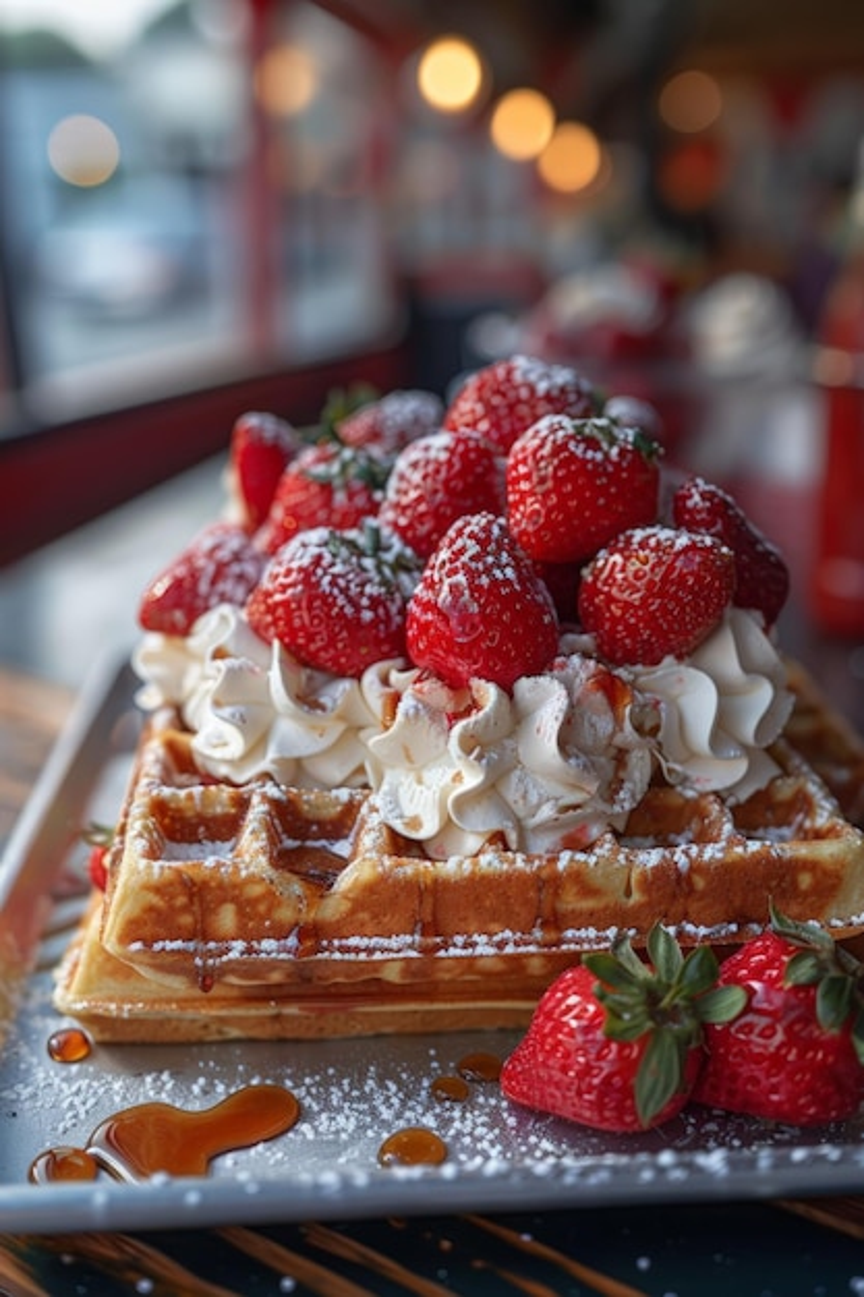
What's the end-to-end length of the strawberry leaf at (659, 1074)? Tell me briefly.
=> The span of the strawberry leaf at (659, 1074) along its longest direction is 1.7cm.
I'm wondering whether the strawberry leaf at (659, 1074) is less wide than 2cm. Answer yes or no.
=> Yes.
The strawberry at (620, 1036): how wide? Tell me briefly.
=> The strawberry at (620, 1036) has a width of 3.1cm.
Depth of the strawberry leaf at (659, 1074) from the viewer? Tell me briefly.
=> The distance from the camera to the strawberry leaf at (659, 1074) is 32.4cm.
Depth reading at the strawberry at (620, 1036)? Tell me briefly.
=> The camera sees the strawberry at (620, 1036) at a depth of 32.3cm.
